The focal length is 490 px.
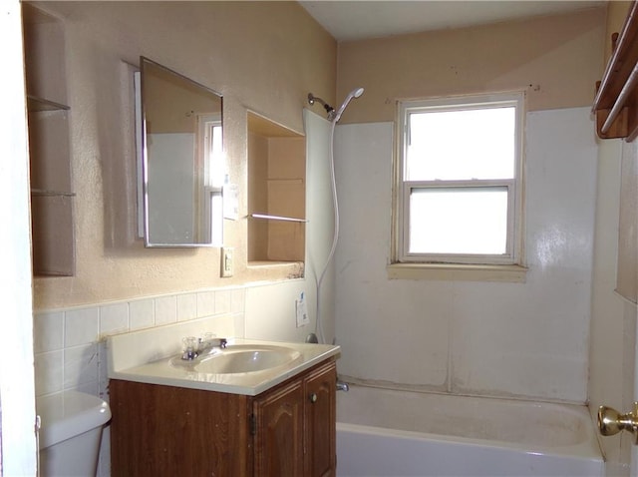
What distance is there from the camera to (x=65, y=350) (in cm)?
120

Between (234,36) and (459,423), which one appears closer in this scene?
(234,36)

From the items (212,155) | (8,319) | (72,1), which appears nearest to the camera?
(8,319)

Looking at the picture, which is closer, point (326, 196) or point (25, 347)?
point (25, 347)

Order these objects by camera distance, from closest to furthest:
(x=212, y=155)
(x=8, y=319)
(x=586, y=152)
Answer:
(x=8, y=319)
(x=212, y=155)
(x=586, y=152)

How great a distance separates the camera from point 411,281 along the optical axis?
275cm

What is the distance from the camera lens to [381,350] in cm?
282

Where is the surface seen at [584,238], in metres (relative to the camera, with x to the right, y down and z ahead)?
(1.34, 0.00, 2.46)

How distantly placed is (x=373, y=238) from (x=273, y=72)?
1.12 meters

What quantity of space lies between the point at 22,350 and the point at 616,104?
1.17m

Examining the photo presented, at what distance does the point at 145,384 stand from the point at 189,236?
0.52 meters

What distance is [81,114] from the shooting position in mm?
1252

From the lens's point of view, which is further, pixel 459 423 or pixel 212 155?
pixel 459 423

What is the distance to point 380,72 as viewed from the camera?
111 inches

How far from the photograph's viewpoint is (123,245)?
4.53 feet

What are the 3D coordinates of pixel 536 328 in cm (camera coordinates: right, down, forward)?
(113, 47, 254)

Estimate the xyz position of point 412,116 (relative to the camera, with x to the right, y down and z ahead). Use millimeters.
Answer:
(541, -709, 2834)

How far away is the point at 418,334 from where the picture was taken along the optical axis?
9.00ft

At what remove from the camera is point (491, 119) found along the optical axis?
106 inches

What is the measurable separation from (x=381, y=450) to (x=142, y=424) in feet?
3.80

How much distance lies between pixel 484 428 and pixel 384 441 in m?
0.68

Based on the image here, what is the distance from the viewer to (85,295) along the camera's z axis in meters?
1.26

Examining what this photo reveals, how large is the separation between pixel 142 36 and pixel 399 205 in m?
1.74
